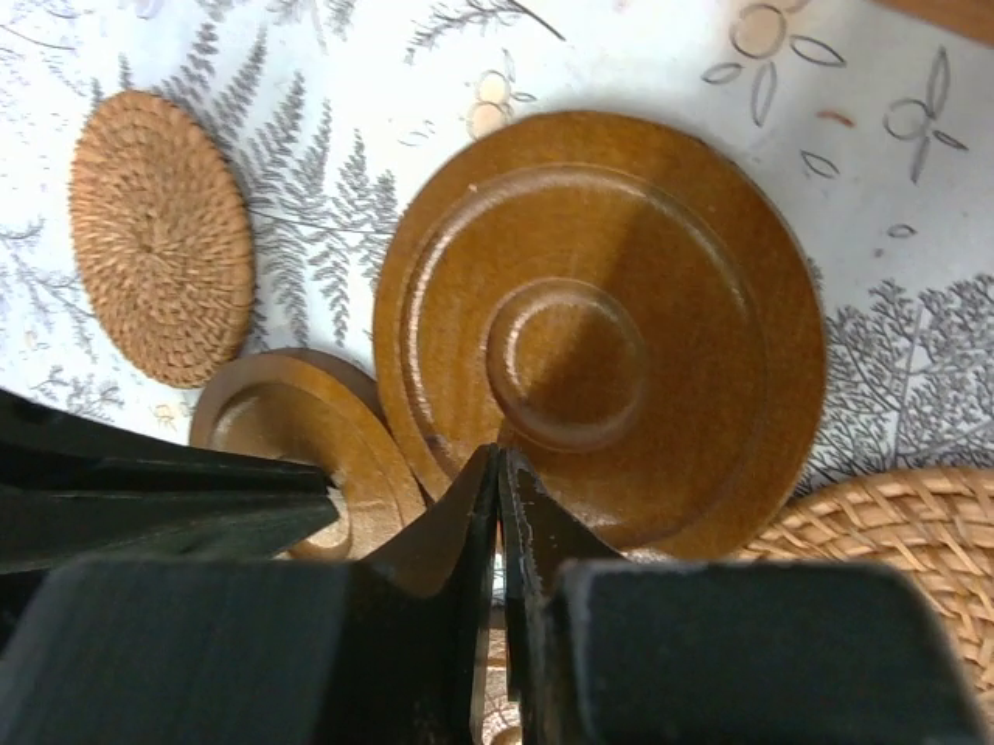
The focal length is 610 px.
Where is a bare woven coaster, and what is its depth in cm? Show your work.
Position in the image: (160, 221)
Edge pixels: (114, 97), (208, 378)
Size in the image = sqrt((208 - 114)^2 + (378 - 97)^2) = 296 px
Real size ≈ 9.7 cm
Depth = focal length * real size / size in the image = 610 * 9.7 / 296 = 20.0 cm
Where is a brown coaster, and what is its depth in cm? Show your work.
Position in the image: (598, 306)
Edge pixels: (384, 267), (823, 386)
Size in the image = sqrt((823 - 384)^2 + (386 - 267)^2) = 455 px
Real size ≈ 10.5 cm
Depth = focal length * real size / size in the image = 610 * 10.5 / 455 = 14.1 cm
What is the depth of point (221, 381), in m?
0.202
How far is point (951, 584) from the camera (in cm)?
11.6
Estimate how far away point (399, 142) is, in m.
0.157
